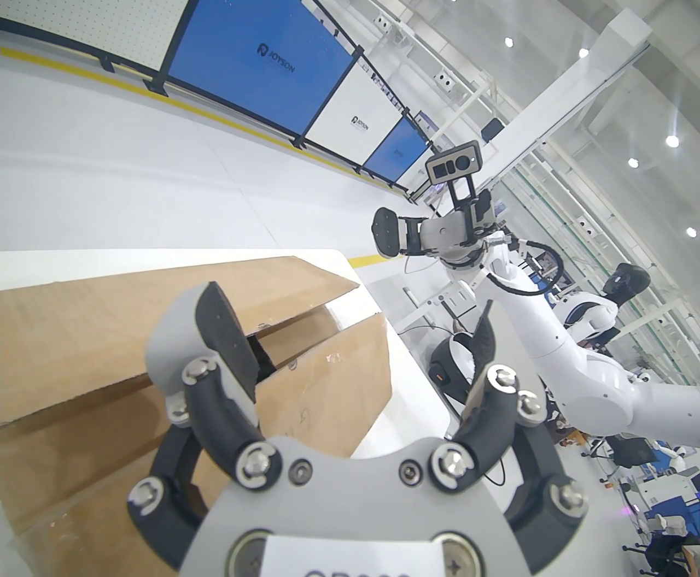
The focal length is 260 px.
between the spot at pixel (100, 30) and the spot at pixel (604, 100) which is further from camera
spot at pixel (604, 100)
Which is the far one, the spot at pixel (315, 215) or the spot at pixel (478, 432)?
spot at pixel (315, 215)
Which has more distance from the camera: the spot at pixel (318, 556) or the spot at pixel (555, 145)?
spot at pixel (555, 145)
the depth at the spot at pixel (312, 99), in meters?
2.57
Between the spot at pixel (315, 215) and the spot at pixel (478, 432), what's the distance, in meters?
2.38
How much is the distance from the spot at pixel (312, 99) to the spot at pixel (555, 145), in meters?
5.79
